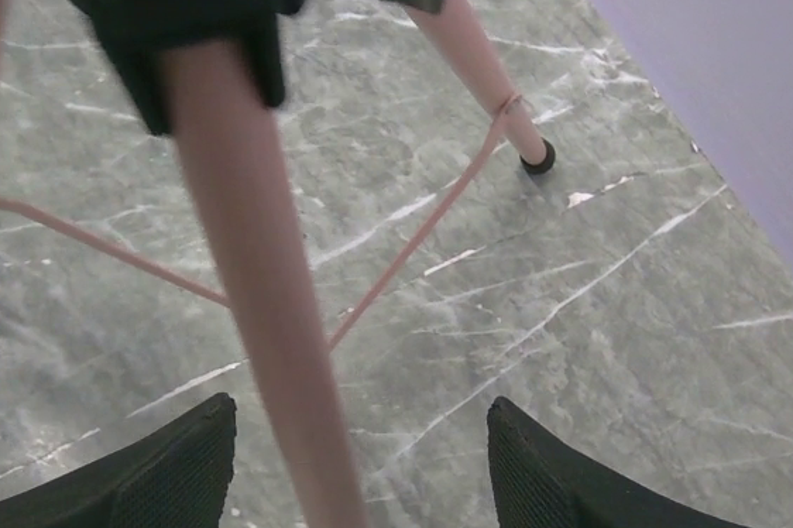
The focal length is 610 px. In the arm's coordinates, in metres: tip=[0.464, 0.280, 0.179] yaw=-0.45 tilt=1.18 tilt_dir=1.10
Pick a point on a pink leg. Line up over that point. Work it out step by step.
Pink leg: pixel (227, 136)
Spot straight below the gripper: (356, 471)
Error right in the picture ≈ -0.017 m
Error up in the picture ≈ 0.016 m
Picture right, in the arm's axes = (cos(yaw), sin(yaw)) = (cos(-0.45), sin(-0.45)) = (0.900, -0.435)
Picture up, in the arm's axes = (-sin(yaw), cos(yaw)) = (0.435, 0.900)
Move = error right × picture right + error up × picture up = -0.017 × (0.900, -0.435) + 0.016 × (0.435, 0.900) = (-0.008, 0.022) m
Goal = tip + move = (0.464, 0.280) + (-0.008, 0.022) = (0.456, 0.302) m
Distance to move = √((-0.008)² + 0.022²) = 0.023 m
Lined up before the move (within 0.02 m)? 0.023 ≥ 0.02, so no
